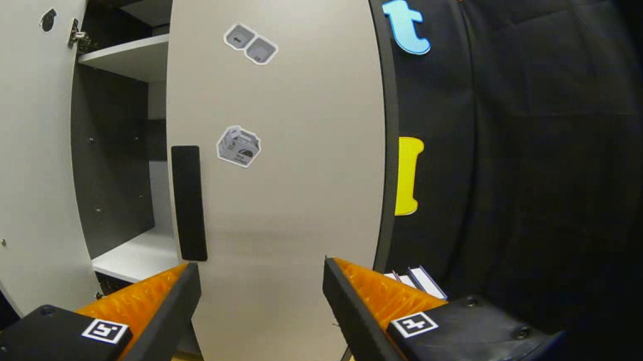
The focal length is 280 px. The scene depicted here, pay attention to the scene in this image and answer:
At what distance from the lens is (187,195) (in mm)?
266

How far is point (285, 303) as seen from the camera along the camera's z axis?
0.341m

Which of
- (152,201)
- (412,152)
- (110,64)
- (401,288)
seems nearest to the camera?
(401,288)

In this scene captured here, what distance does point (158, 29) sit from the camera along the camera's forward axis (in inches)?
19.79

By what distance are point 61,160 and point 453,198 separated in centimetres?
119.1

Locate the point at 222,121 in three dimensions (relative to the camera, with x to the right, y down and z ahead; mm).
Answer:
(-110, -75, 280)

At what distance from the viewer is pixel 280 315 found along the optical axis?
346 mm

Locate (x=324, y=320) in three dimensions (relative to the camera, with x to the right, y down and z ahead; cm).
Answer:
(1.9, 23.9, 35.6)

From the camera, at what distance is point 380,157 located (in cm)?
30.6

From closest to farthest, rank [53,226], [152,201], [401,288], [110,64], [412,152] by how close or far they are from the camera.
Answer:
[401,288]
[53,226]
[110,64]
[152,201]
[412,152]

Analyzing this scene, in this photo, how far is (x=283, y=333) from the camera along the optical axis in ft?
1.171

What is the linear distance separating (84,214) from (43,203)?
113 mm

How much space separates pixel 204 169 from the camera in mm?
289

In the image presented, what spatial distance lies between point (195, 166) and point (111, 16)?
46.4 centimetres

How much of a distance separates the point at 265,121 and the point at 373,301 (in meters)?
0.238

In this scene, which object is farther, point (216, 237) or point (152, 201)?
point (152, 201)

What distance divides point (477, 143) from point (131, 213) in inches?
46.83

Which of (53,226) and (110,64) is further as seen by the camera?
(110,64)

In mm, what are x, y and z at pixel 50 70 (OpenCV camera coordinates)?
(-400, -178, 213)

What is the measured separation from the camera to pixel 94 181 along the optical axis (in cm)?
37.7

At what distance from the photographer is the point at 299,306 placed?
34.4 centimetres

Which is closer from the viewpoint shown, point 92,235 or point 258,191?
point 258,191

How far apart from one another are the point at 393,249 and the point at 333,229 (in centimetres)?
77.7
